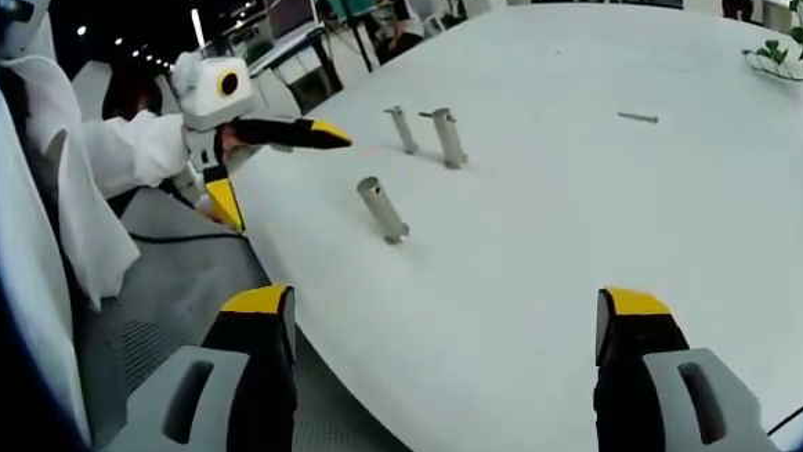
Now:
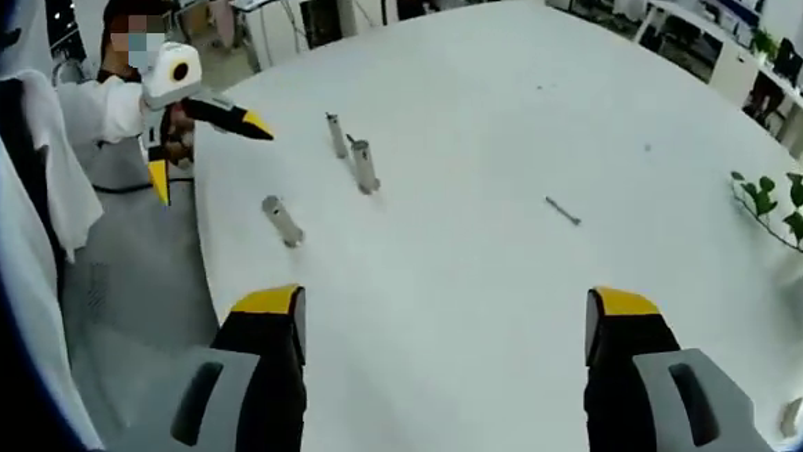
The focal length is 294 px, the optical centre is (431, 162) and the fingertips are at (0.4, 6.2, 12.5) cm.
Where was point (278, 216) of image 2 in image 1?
[378, 198]
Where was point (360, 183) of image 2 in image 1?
[445, 159]
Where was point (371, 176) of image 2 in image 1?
[457, 148]
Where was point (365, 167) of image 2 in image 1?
[450, 134]
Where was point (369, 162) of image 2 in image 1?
[453, 129]
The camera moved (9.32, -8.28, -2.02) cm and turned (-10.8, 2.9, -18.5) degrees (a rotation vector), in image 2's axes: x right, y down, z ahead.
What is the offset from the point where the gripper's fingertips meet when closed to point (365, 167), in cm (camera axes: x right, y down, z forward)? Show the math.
Same point in image 1: (450, 134)
Lens distortion: small
With the camera's turn undone = (450, 134) rotated by (10.8, -2.9, 18.5) degrees = (453, 83)
Disparity in x = 453 - 365 = 88 px
Pixels from centre = 453 - 431 = 22 px
Depth = (focal length * move right - pixels from centre * move ahead) / disparity = (294 * 9.32 - 22 * (-2.02)) / 88 = (2740.08 - (-44.44)) / 88 = 2784.52 / 88 = 31.6 cm
Right of the camera = (x - centre x) * depth / focal length = (365 - 431) * 31.6 / 294 = -7.1 cm
Down from the camera = (y - centre y) * depth / focal length = (167 - 162) * 31.6 / 294 = 0.5 cm
Offset = (right, down, depth) - fingertips = (-7.1, 0.5, 31.6) - (0.4, 6.2, 12.5) = (-7.5, -5.7, 19.1) cm
Would the fingertips close on that exact spot? no
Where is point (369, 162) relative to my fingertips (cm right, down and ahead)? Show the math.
Same point in image 1: (453, 129)
Lens distortion: small
With the camera's turn undone = (453, 129) rotated by (10.8, -2.9, 18.5) degrees = (458, 79)
Disparity in x = 458 - 369 = 89 px
Pixels from centre = 458 - 431 = 27 px
Depth = (focal length * move right - pixels from centre * move ahead) / disparity = (294 * 9.32 - 27 * (-2.02)) / 89 = (2740.08 - (-54.54)) / 89 = 2794.62 / 89 = 31.4 cm
Right of the camera = (x - centre x) * depth / focal length = (369 - 431) * 31.4 / 294 = -6.6 cm
Down from the camera = (y - centre y) * depth / focal length = (162 - 162) * 31.4 / 294 = 0.0 cm
Offset = (right, down, depth) - fingertips = (-6.6, 0.0, 31.4) - (0.4, 6.2, 12.5) = (-7.0, -6.2, 18.9) cm
Would the fingertips close on that exact spot? no
